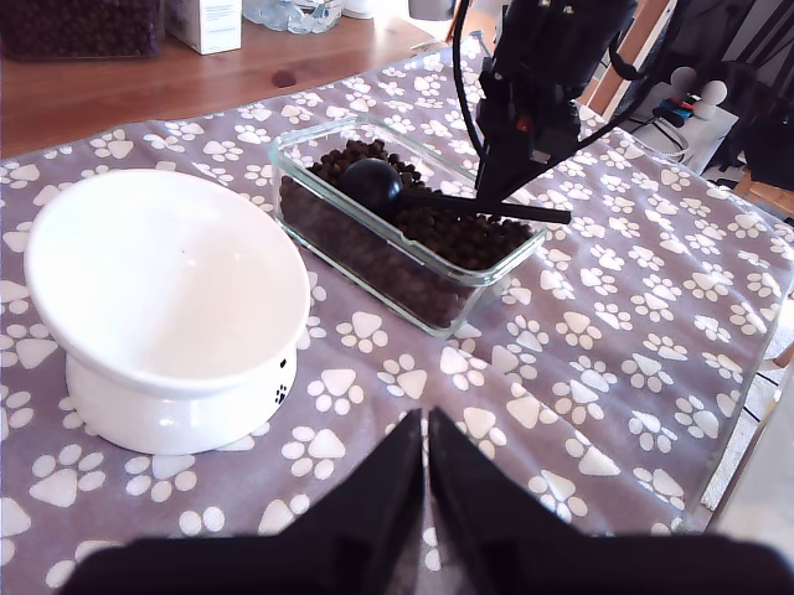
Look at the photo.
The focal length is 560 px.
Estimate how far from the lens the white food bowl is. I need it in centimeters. 30.4 centimetres
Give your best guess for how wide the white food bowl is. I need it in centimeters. 12.5 centimetres
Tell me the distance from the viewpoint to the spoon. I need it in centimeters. 38.7 centimetres
